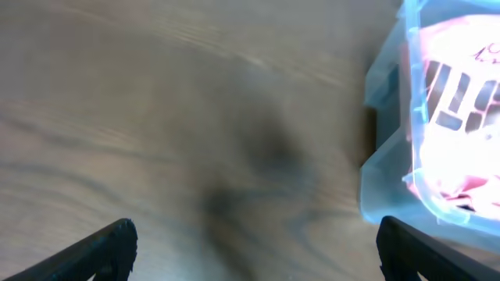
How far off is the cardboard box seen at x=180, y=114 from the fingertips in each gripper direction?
I don't see a cardboard box.

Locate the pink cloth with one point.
x=461, y=101

